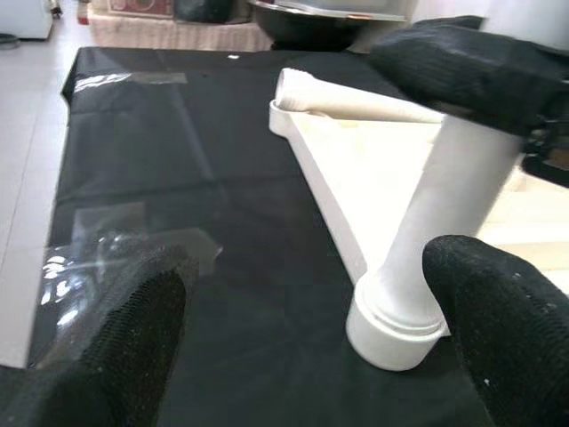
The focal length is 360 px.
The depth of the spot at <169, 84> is 55.6 cm.
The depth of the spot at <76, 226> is 28.6 cm.
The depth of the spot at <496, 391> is 7.1 cm.
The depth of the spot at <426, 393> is 21.1 cm.
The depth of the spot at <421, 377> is 21.8 cm.
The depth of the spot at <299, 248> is 30.0 cm.
